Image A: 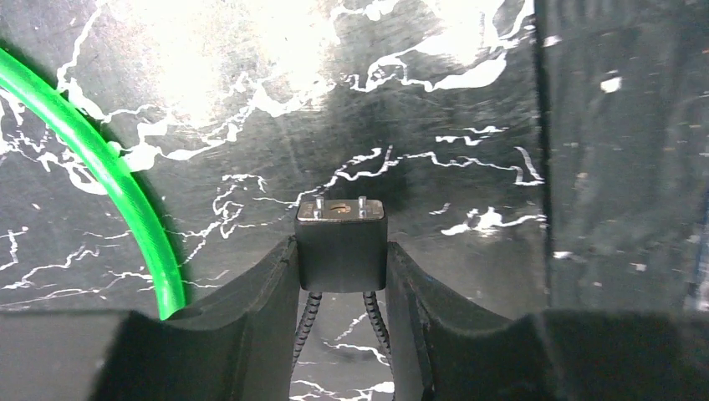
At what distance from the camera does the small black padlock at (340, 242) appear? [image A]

About 12.9 cm.

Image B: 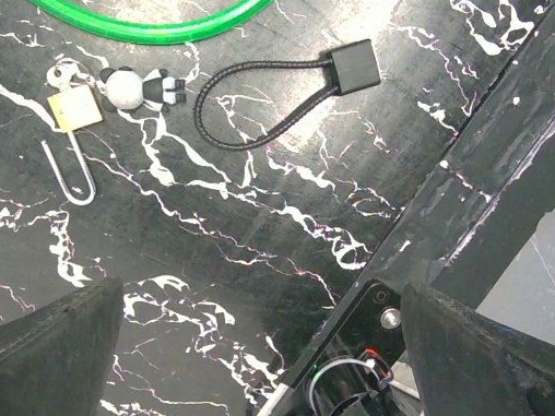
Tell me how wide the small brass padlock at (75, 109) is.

About 3.1 cm.

